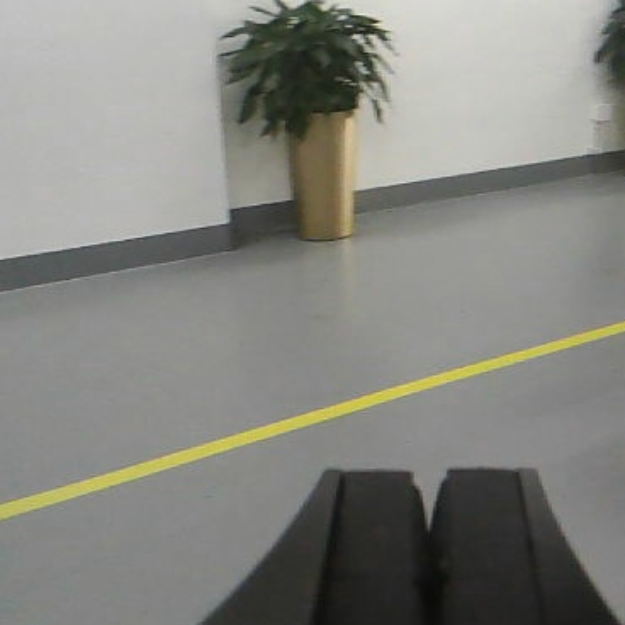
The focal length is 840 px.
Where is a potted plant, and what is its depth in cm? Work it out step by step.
Pixel: (309, 60)
Opposite edges: (299, 235), (309, 0)
Span in the image = sqrt((309 - 299)^2 + (235 - 0)^2) = 235 px
Physical span ≈ 96.4 cm
Distance = focal length * physical span / span in the image = 840 * 96.4 / 235 = 344.6 cm
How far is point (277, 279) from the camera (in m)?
3.151
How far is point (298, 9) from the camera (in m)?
3.356
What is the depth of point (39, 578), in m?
1.565
